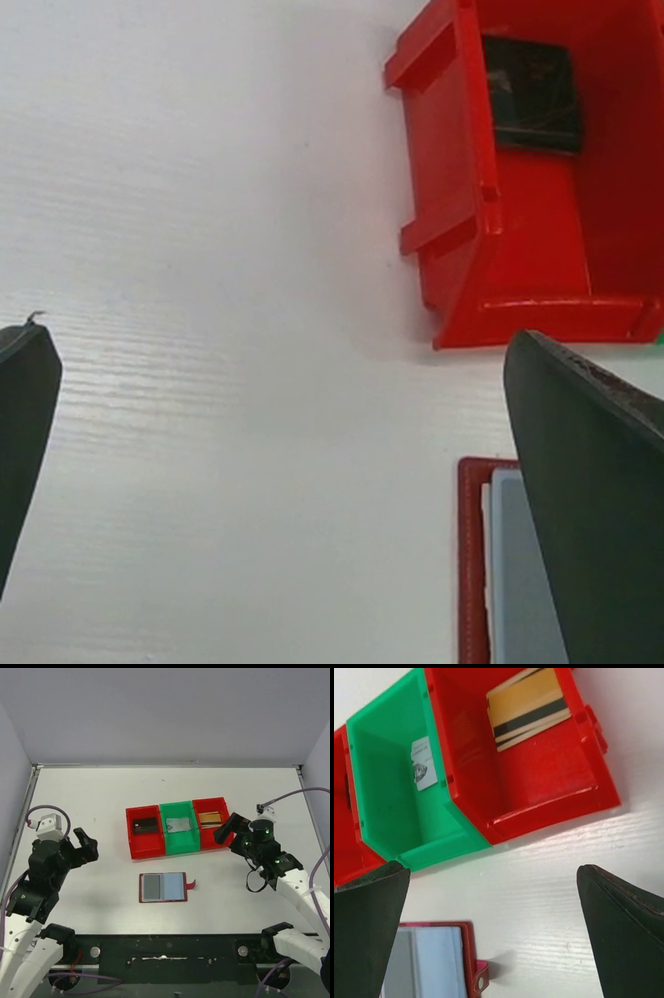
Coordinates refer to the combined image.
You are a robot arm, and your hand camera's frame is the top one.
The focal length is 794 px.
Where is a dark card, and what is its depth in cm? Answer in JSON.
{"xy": [533, 95], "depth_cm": 41.6}
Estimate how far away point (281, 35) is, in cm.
40.0
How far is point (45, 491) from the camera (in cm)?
30.9
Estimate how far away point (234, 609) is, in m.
0.32
